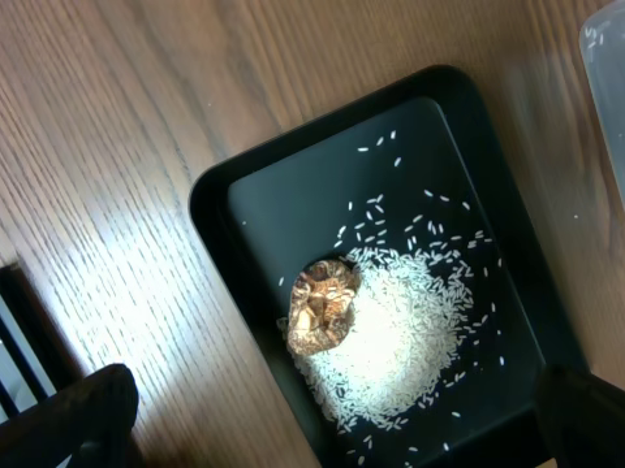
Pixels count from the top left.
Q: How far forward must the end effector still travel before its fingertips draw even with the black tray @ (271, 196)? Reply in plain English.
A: Close to 196 millimeters.
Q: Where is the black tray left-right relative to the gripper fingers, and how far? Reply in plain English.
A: Maybe 43 millimeters left.
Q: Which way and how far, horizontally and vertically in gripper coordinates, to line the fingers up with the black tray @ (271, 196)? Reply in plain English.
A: You'd move 43 millimeters left and 30 millimeters down.
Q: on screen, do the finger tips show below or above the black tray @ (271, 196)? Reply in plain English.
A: The finger tips appear below the black tray @ (271, 196) in the picture.
